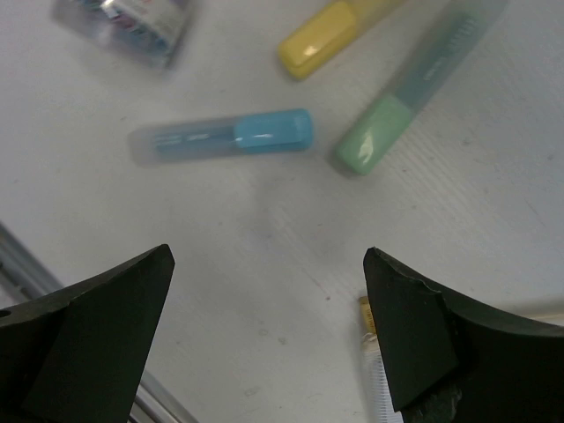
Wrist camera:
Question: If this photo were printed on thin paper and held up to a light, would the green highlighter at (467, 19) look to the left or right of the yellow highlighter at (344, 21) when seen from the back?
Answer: left

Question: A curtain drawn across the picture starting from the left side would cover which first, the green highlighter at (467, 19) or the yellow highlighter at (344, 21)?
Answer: the yellow highlighter

